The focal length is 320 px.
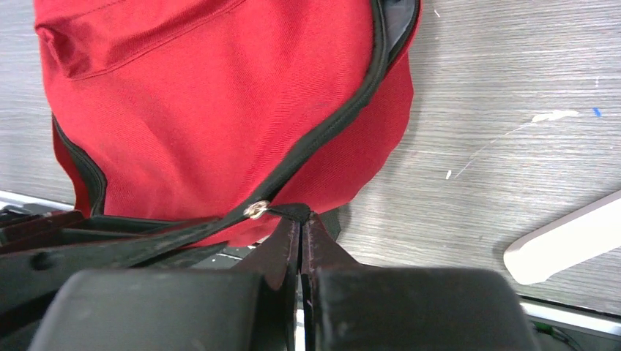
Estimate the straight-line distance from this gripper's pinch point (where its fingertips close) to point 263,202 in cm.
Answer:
2.0

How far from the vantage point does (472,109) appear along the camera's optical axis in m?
0.272

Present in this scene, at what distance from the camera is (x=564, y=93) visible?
24.8cm

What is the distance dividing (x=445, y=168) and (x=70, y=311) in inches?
11.51

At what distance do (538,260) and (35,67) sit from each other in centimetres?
70.7

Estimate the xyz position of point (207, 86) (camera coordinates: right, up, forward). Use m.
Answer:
(-0.070, 0.066, 0.225)

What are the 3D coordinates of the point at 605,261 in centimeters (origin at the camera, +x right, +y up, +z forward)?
(23.1, -6.4, 24.3)

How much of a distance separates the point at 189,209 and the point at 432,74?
235 mm

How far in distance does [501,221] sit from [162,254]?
0.861ft

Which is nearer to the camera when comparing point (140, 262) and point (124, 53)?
point (140, 262)

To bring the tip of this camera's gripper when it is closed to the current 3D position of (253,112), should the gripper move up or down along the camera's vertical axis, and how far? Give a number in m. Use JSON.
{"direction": "up", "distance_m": 0.064}

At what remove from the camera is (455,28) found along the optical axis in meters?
0.274

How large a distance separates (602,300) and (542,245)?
0.066 m

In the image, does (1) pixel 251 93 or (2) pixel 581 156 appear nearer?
(1) pixel 251 93

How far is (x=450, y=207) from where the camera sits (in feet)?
0.928

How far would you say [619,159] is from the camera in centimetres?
23.7

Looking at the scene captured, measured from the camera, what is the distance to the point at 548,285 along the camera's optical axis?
257 mm

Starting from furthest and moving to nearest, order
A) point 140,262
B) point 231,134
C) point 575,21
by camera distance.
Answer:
1. point 575,21
2. point 231,134
3. point 140,262

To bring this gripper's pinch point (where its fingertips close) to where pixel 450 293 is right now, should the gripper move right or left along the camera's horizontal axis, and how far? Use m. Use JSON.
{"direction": "right", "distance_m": 0.018}

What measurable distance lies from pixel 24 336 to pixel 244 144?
14.1 cm

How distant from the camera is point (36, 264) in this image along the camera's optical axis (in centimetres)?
12.6

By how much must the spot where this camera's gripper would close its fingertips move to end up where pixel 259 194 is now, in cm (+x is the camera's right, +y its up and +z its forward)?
(-2.0, 1.1, 0.7)

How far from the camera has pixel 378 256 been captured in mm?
310

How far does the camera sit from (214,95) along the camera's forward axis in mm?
223

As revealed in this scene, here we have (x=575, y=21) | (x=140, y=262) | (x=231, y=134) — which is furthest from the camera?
(x=575, y=21)

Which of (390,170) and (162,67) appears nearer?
(162,67)

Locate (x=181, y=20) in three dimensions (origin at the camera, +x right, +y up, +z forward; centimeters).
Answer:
(-9.3, 11.9, 23.3)
